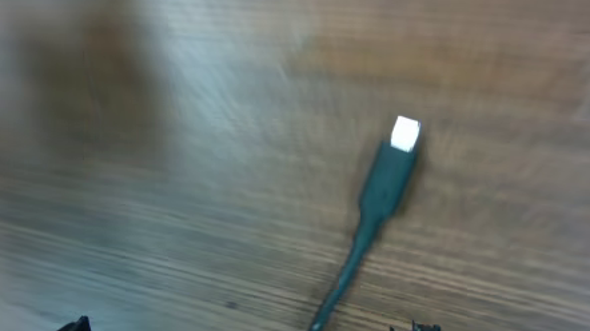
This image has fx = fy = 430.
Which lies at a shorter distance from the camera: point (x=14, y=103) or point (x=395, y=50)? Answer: point (x=395, y=50)
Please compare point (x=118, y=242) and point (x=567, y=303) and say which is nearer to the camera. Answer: point (x=567, y=303)
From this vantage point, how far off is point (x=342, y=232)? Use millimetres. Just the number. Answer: 149
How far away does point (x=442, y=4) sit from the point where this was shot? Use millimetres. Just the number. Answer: 142
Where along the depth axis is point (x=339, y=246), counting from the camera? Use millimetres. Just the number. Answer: 149
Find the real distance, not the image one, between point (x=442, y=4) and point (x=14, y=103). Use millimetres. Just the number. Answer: 172
